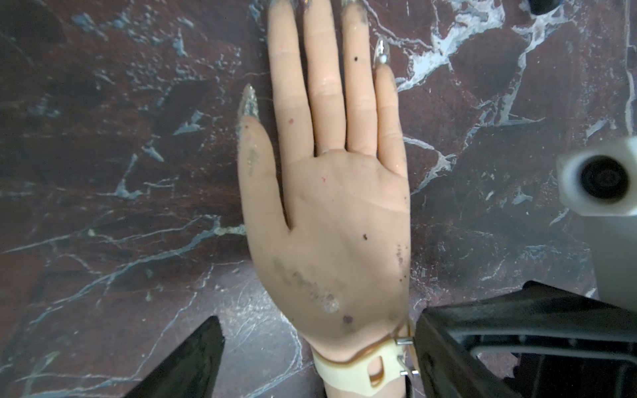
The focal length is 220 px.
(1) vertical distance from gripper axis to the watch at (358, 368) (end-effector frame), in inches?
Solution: 1.4 in down
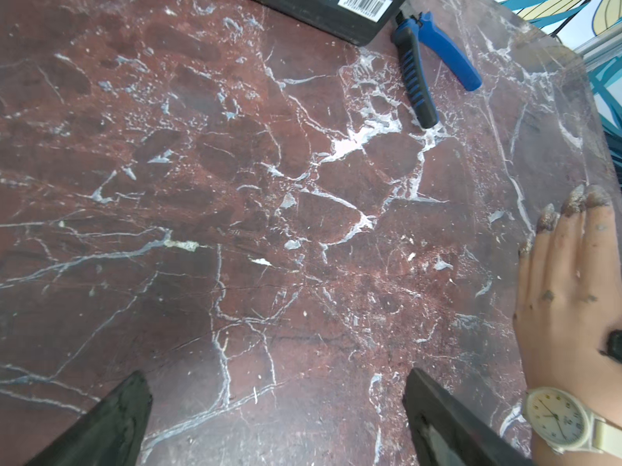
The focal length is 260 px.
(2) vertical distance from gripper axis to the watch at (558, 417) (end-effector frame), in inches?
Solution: 3.9 in down
